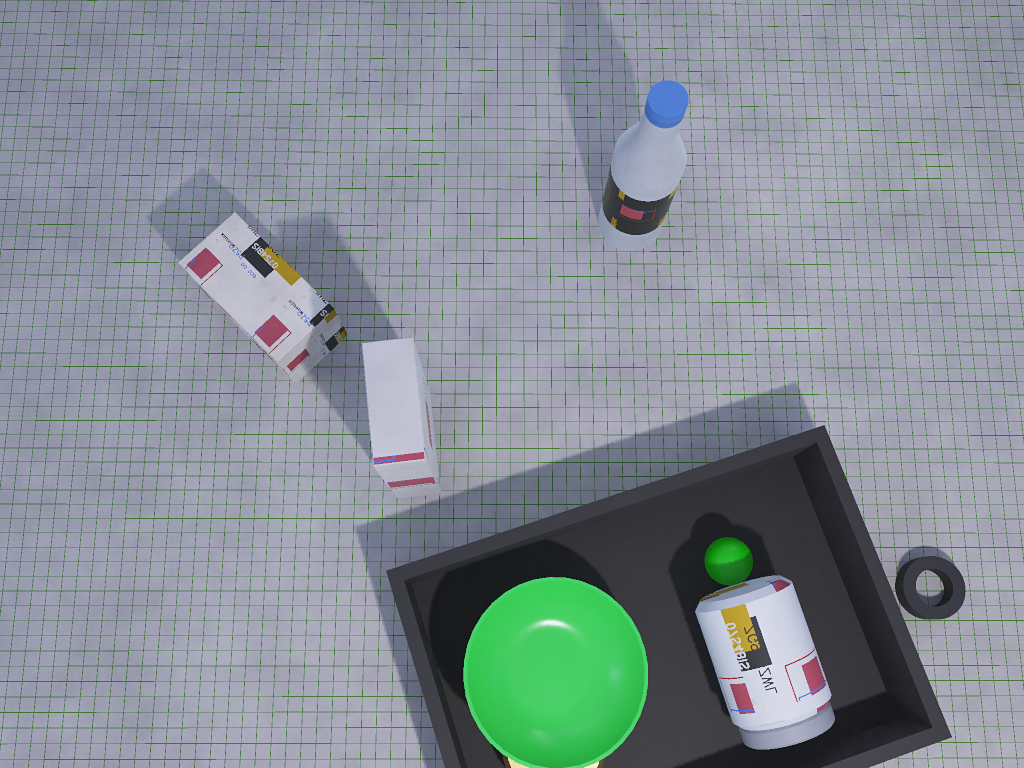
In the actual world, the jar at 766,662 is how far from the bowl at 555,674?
16.9 cm
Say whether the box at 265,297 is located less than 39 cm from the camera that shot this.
No
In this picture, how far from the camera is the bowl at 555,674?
83.6 cm
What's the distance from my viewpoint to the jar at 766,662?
78.0 cm
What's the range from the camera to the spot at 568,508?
91.2 cm
